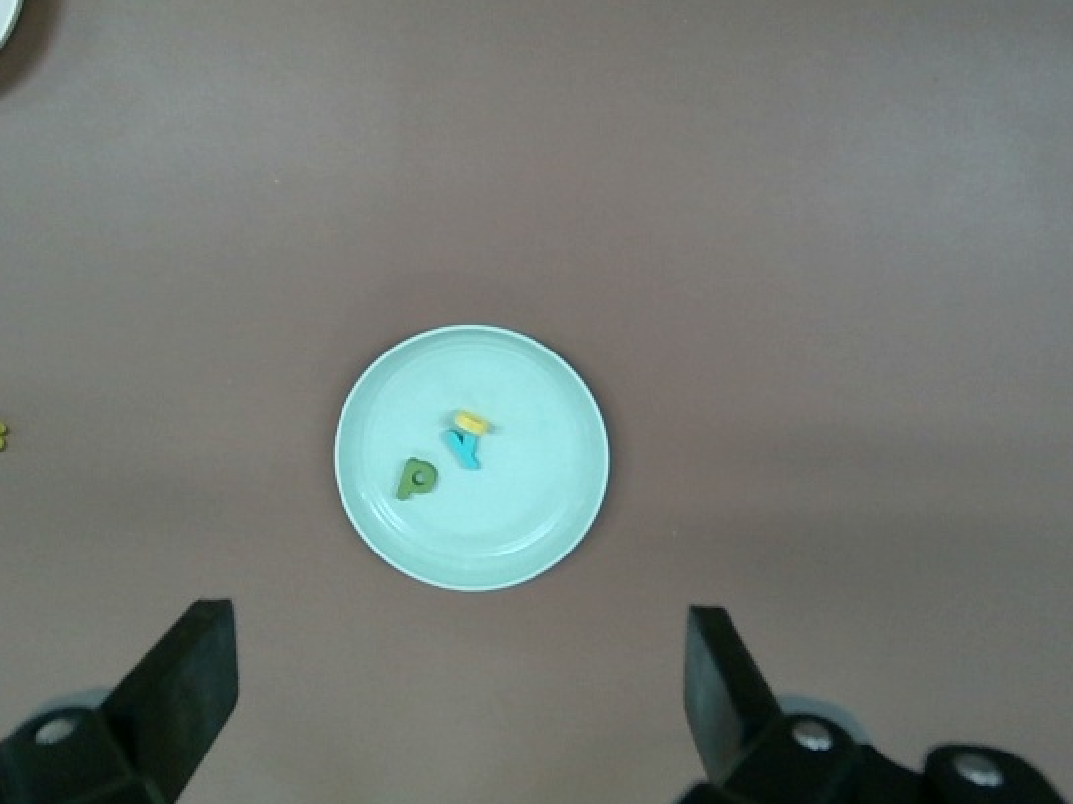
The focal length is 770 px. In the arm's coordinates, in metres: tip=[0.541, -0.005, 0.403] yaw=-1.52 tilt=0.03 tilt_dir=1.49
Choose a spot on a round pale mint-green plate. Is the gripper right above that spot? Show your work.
Round pale mint-green plate: at (497, 523)
Going straight down, the gripper lands at: (514, 365)
Offset right in the image ≈ -0.014 m
Offset up in the image ≈ -0.122 m
Image right, in the arm's axes = (cos(yaw), sin(yaw)) = (cos(-1.52), sin(-1.52)) = (0.051, -0.999)
Image up, in the arm's axes = (-sin(yaw), cos(yaw)) = (0.999, 0.051)
Move = offset right × image right + offset up × image up = -0.014 × (0.051, -0.999) + (-0.122) × (0.999, 0.051) = (-0.123, 0.008) m
New position = tip + move = (0.541, -0.005) + (-0.123, 0.008) = (0.418, 0.003) m
Distance to move = √((-0.123)² + 0.008²) = 0.123 m
Lined up (within 0.02 m)? 0.123 ≥ 0.02, so no
